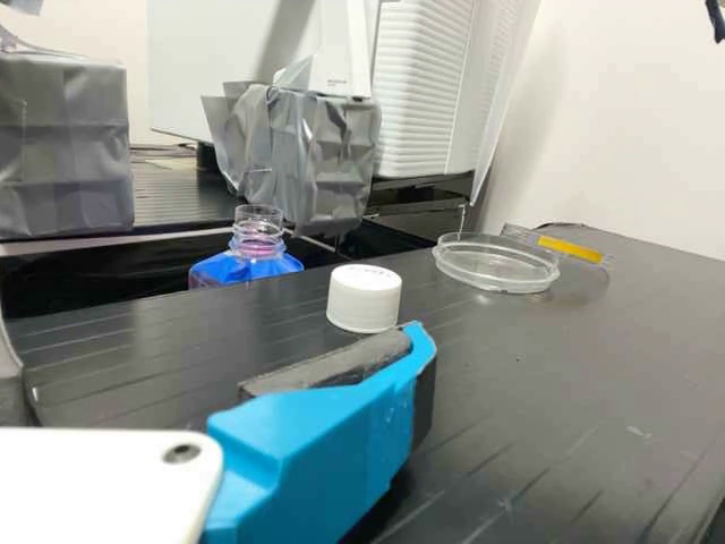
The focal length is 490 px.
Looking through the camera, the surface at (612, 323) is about 32 centimetres away.
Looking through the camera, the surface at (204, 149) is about 68 centimetres away.
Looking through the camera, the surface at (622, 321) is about 33 centimetres away.
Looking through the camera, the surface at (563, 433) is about 20 centimetres away.
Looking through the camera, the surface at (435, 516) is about 15 centimetres away.
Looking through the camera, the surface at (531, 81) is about 74 centimetres away.
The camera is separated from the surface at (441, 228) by 79 centimetres.
